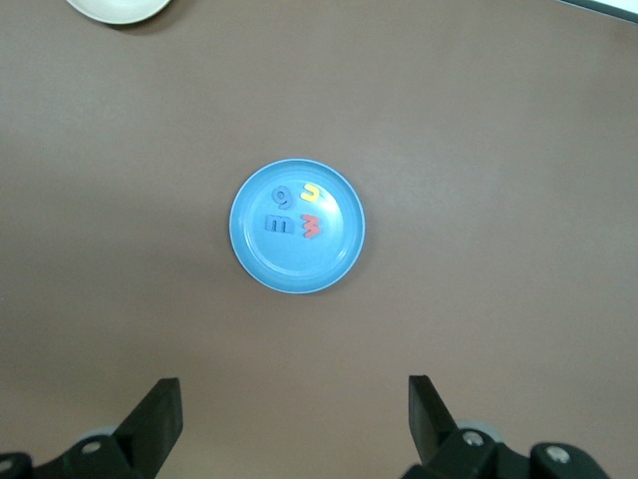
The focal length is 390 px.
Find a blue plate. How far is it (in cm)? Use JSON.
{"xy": [300, 264], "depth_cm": 58.6}
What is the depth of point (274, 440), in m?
0.626
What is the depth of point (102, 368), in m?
0.618
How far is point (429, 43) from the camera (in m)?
0.555
